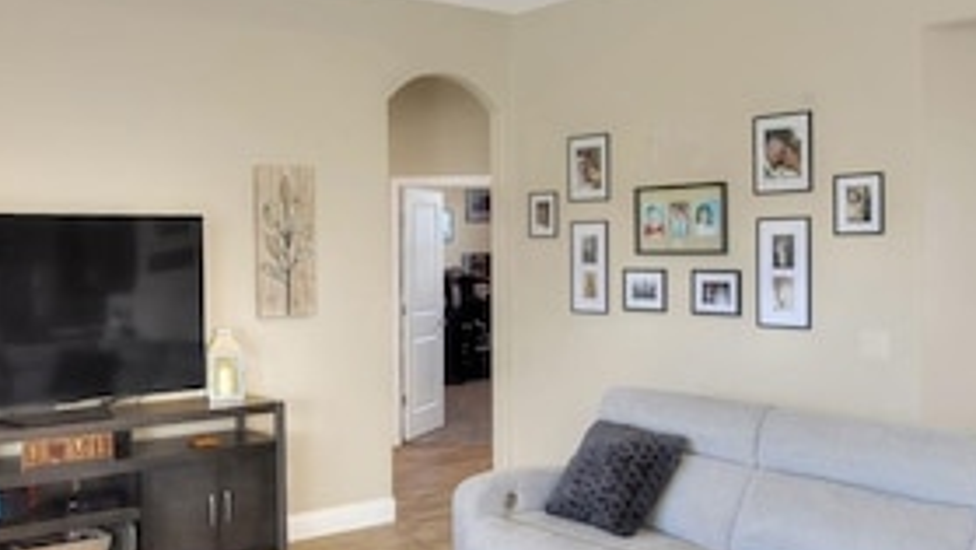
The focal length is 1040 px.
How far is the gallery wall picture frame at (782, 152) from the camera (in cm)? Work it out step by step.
Edges: (782, 112), (782, 194)
Physical size ≈ 37.3 cm
Size in the image = 194 - 112 = 82 px
Depth = focal length · physical size / size in the image = 1040 · 37.3 / 82 = 473.1 cm
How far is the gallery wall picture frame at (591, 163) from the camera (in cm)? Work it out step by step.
Edges: (589, 133), (588, 202)
Physical size ≈ 37.6 cm
Size in the image = √((589 - 588)² + (202 - 133)²) = 69 px
Depth = focal length · physical size / size in the image = 1040 · 37.6 / 69 = 566.7 cm
